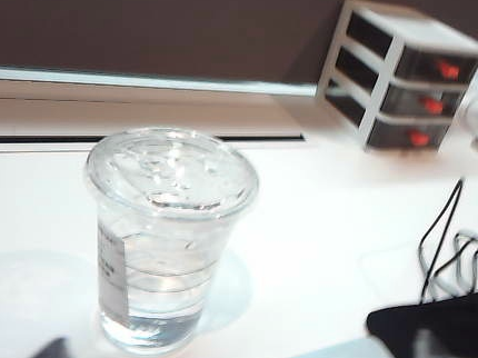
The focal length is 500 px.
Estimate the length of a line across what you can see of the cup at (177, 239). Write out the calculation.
Real size ≈ 13.7 cm
Endpoints: (167, 128), (187, 337)
Apparent size = √((187 − 167)² + (337 − 128)²) = 210 px
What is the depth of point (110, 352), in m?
0.312
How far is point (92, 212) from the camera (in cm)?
41.9
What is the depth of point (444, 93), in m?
0.657
